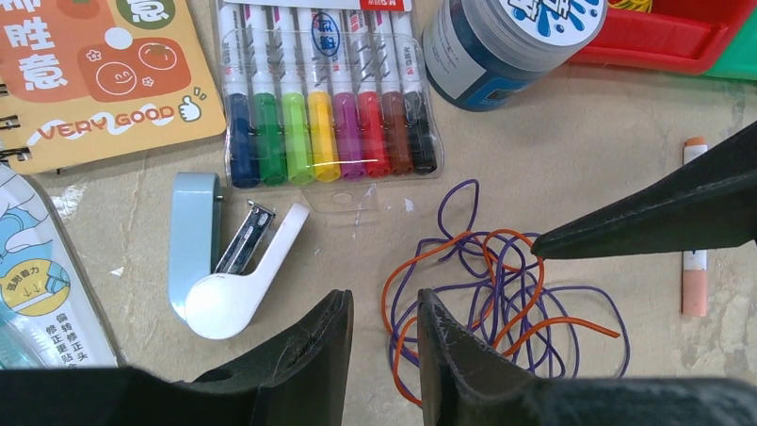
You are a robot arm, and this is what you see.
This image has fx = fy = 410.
### Would a person facing the camera need to reach to their right to get the orange notebook?
yes

### Does the orange notebook come after or before the image centre in a right-to-left scan?
after

